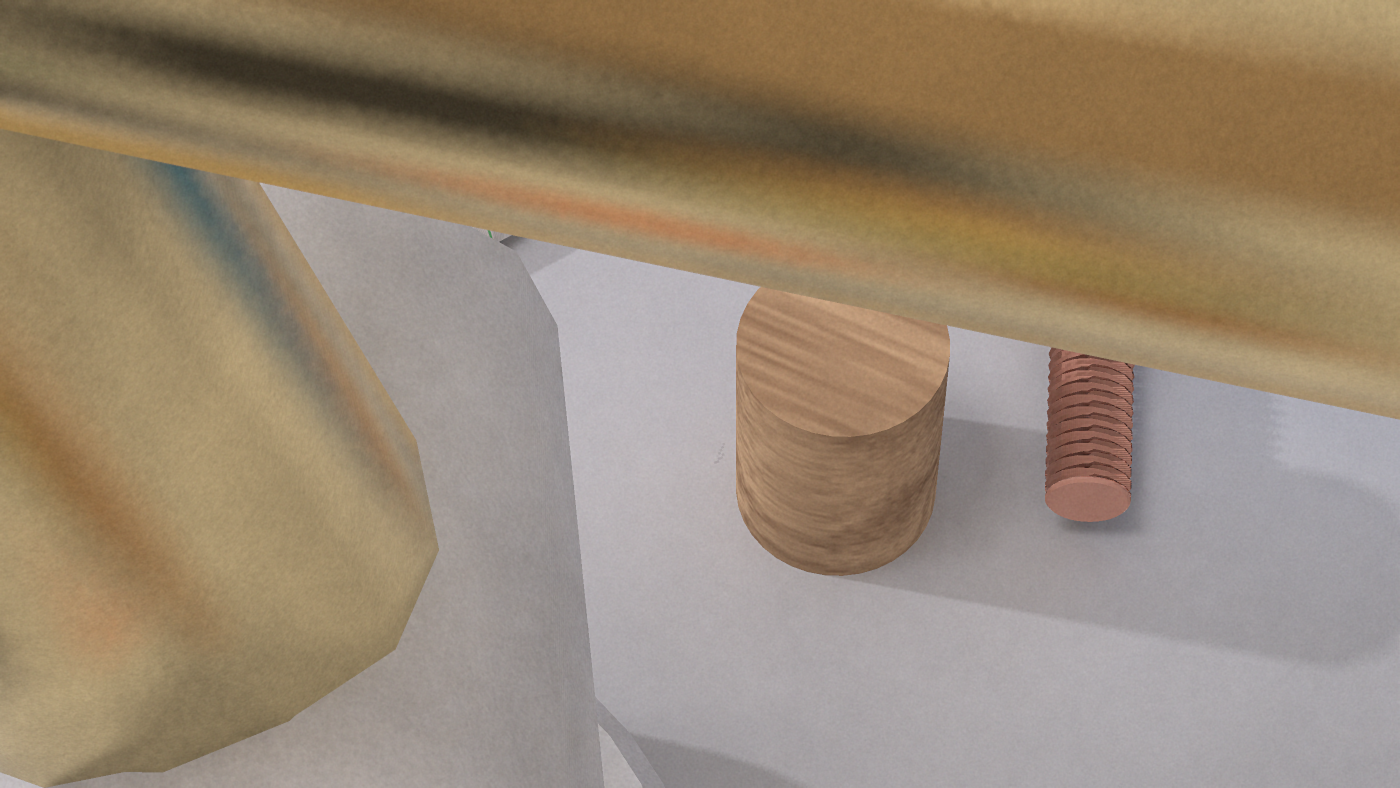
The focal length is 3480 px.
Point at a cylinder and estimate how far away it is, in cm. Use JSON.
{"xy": [837, 430], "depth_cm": 59.0}
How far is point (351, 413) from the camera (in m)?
0.415
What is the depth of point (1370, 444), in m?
0.645
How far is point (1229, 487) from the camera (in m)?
0.641
